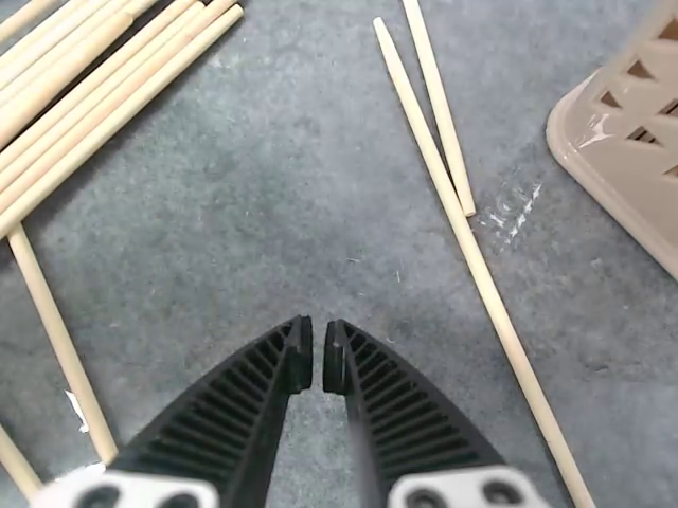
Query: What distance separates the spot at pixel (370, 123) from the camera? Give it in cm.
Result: Around 18.7 centimeters.
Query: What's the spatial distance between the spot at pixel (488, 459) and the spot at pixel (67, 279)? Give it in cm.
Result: Around 15.6 centimeters.
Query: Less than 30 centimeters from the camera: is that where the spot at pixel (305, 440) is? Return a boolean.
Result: True
